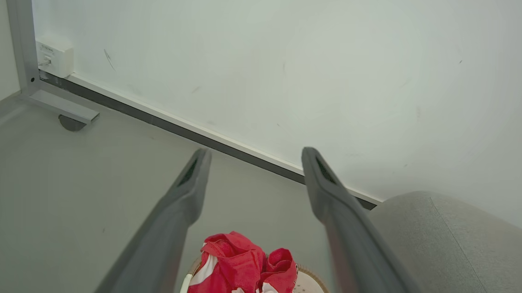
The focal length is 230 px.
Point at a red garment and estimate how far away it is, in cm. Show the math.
Position in the image: (237, 270)
Opposite edges: (201, 262), (294, 262)
Size in pixels = 294 - 201 = 93 px
Actual size ≈ 17.0 cm
Depth = focal length * actual size / size in pixels = 230 * 17.0 / 93 = 42.0 cm
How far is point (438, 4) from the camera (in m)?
0.510
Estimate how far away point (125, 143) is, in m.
0.690
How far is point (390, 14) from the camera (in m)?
0.533
